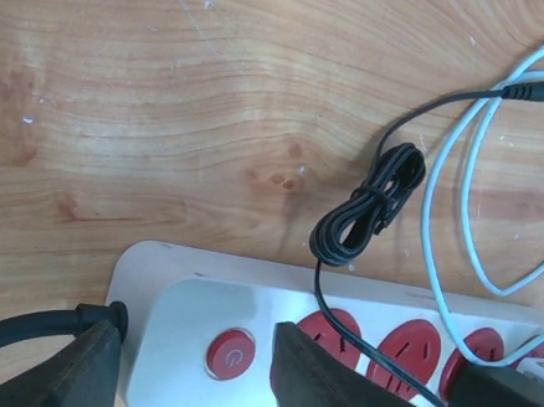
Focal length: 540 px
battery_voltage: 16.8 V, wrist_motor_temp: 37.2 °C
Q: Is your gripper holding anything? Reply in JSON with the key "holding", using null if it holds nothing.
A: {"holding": null}
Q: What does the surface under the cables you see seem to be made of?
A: It seems to be made of wood, or something with a wood-grain finish.
Q: How far are the tips of the gripper jaws from the red switch at pixel x=230, y=355, in cm?
A: Roughly 1.6 centimetres.
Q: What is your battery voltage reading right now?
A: My battery voltage reads 16.8 V.
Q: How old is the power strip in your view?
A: Can't tell from a photo.
